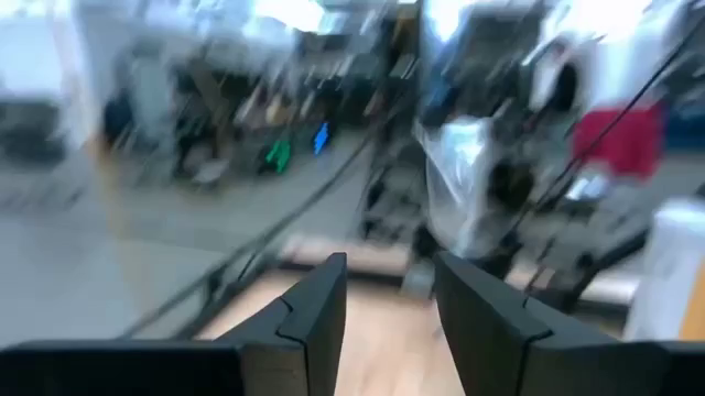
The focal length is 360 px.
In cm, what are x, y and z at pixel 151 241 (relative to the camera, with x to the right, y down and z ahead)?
(-169.5, 33.4, 294.7)

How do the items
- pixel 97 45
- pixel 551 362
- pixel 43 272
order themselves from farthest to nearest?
pixel 97 45, pixel 43 272, pixel 551 362

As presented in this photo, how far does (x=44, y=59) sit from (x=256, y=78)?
2.478 m

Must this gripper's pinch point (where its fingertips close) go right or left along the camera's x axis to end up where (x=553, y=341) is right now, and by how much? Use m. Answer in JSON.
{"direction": "right", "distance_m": 0.022}

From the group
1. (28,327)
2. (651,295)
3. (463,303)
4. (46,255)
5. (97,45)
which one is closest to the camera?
(463,303)

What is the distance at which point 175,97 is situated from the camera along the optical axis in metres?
4.489

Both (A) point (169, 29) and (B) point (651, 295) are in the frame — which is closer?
(B) point (651, 295)

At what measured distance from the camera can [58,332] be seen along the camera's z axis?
6.017 feet

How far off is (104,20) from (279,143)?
2.616 meters

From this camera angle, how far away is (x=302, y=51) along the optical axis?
16.124 feet

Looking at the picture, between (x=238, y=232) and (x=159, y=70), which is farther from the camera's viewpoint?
(x=159, y=70)

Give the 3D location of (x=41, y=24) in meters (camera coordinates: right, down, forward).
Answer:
(-3.759, -2.117, 4.234)

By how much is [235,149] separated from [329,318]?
5070 mm

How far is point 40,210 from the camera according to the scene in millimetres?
3584

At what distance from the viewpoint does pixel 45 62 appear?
4285 millimetres

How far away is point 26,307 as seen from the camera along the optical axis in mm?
2046

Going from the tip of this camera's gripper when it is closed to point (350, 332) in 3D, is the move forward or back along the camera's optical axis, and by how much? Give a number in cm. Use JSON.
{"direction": "forward", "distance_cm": 43.2}

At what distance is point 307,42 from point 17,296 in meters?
4.152

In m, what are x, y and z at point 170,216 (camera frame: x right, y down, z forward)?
(-1.836, 0.147, 3.521)

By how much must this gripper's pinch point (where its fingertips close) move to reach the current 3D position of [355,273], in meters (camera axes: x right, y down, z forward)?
(-0.010, 0.119, 0.576)

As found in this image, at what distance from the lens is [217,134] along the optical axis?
4.691 meters

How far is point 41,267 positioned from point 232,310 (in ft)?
9.134

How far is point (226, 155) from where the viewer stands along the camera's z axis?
15.721 feet

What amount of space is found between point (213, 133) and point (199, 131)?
163 mm

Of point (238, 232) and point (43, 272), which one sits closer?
point (43, 272)

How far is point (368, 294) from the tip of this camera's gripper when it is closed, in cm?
55.5

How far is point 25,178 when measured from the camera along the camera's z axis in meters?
4.195
